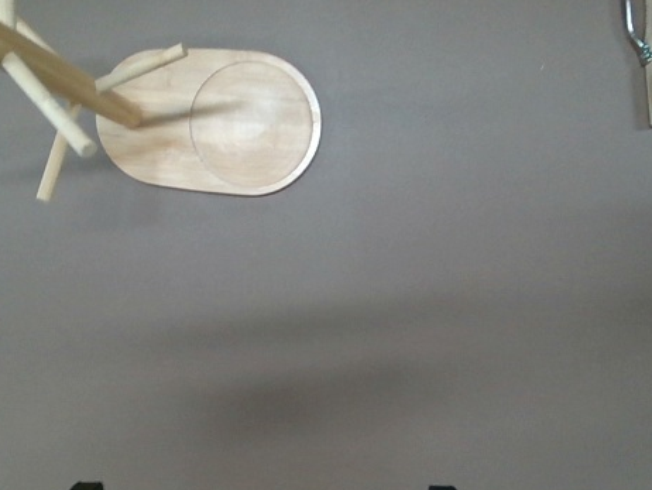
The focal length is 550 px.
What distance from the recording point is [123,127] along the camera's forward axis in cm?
53.1

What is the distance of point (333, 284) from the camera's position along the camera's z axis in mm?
560

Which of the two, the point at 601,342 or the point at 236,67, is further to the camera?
the point at 601,342

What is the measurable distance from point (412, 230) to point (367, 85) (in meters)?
0.149

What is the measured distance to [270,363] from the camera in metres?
0.563

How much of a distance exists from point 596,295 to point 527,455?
18.5cm

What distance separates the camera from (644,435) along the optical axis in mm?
587

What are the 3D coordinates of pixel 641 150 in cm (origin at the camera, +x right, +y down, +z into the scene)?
(31.4, -9.4, 56.5)

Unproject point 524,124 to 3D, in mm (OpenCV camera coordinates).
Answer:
(195, -118, 558)

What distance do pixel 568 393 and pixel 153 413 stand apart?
17.41 inches

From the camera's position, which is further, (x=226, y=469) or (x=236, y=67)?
(x=226, y=469)

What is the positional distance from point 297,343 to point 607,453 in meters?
0.359

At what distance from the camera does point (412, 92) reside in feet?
1.807

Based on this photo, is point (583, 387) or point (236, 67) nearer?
point (236, 67)

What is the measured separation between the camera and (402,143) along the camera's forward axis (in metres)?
0.554

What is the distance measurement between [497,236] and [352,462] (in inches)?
11.13

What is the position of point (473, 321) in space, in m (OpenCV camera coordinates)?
(0.153, 0.079, 0.570)

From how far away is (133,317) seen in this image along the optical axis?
55.3cm

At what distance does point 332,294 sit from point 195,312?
14.2 cm

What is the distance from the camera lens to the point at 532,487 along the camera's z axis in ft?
1.924

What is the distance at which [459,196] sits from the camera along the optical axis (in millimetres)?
560
